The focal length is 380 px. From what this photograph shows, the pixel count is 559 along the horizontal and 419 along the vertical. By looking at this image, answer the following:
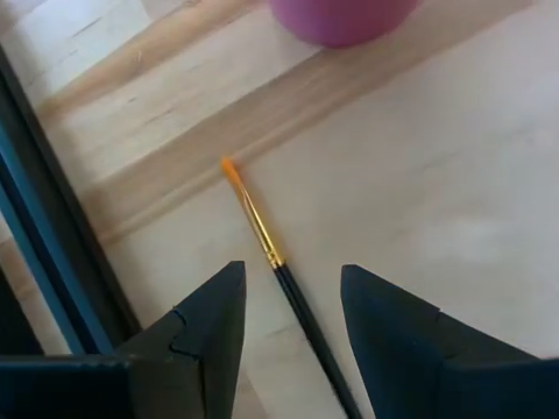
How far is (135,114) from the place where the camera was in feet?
0.489

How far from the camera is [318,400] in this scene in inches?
5.86

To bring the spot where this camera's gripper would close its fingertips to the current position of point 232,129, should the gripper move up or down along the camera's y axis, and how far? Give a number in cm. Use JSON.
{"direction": "up", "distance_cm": 5.1}

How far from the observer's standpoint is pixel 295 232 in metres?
0.144

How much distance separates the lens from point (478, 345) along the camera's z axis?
0.063 metres

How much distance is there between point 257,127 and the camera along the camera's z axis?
14.2 centimetres

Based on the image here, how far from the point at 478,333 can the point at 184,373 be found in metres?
0.051

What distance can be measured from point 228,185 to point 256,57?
4.9cm

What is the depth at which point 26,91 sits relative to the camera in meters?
0.156

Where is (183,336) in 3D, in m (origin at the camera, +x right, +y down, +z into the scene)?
(-0.017, 0.022, 0.064)

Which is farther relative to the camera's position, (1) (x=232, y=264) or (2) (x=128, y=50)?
(2) (x=128, y=50)

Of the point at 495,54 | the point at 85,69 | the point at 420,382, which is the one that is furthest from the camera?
the point at 85,69

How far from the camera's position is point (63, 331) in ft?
0.472

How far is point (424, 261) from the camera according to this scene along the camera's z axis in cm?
13.7

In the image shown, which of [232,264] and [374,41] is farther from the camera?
[374,41]

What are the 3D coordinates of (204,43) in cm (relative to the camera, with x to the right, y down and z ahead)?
(-2.9, -6.3, 14.2)

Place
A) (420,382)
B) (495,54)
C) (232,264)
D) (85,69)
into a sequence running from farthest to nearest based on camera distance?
(85,69), (495,54), (232,264), (420,382)

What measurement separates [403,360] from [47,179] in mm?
149

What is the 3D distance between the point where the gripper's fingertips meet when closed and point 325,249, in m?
0.036

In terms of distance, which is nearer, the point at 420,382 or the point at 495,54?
the point at 420,382

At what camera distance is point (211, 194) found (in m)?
0.147

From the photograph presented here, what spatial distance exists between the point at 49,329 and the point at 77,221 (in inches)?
2.09

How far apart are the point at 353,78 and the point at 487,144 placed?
0.051 meters

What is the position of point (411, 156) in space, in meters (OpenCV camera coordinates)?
(0.046, -0.019, 0.135)

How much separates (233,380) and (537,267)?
0.110 metres

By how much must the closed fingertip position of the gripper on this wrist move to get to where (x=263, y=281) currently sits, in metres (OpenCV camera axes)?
(-0.011, 0.008, 0.038)

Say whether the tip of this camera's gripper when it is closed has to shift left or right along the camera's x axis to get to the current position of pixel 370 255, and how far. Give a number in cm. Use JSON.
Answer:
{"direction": "right", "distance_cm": 2.9}
